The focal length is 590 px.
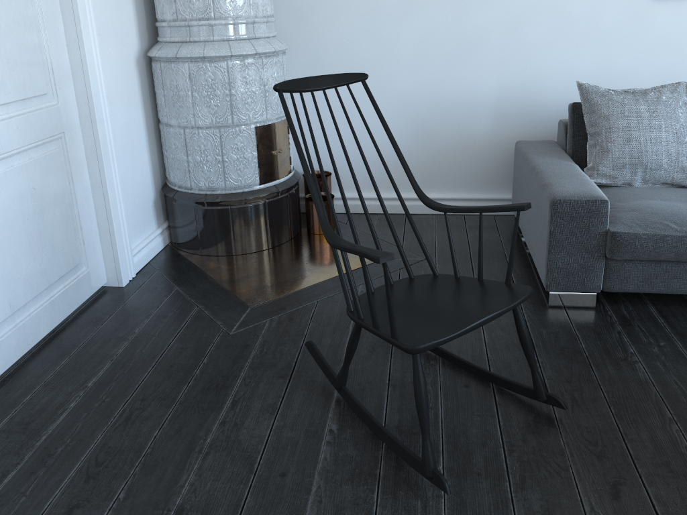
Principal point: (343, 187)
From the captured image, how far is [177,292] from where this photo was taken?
8.91 feet

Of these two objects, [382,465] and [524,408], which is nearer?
[382,465]

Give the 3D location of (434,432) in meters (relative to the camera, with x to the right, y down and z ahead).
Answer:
(0.27, 0.74, 1.77)

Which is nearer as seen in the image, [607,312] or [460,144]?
[607,312]

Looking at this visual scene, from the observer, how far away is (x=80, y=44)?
2.46 meters

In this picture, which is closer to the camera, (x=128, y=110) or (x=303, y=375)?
(x=303, y=375)

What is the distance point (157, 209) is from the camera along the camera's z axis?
126 inches

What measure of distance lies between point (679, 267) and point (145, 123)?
2.54 metres

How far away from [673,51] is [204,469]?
3.03 metres

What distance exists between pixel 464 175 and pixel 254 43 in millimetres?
1451

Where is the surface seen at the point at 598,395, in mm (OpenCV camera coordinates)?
(822, 673, 1903)

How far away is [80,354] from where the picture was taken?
225 centimetres

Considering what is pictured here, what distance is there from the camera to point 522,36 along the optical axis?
3233mm

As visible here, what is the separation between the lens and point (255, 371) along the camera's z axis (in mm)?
2105

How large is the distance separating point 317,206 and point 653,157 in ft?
5.50

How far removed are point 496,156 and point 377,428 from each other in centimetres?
207

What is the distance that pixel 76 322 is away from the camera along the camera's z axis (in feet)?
8.16

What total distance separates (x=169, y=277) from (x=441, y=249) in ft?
4.51

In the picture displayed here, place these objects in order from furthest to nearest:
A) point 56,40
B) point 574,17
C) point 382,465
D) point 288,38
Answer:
point 288,38 → point 574,17 → point 56,40 → point 382,465

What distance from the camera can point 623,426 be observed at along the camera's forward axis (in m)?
1.76

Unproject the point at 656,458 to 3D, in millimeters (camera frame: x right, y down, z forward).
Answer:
(869, 754, 1641)

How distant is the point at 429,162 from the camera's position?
138 inches

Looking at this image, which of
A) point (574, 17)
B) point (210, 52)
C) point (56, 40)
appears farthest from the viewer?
point (574, 17)
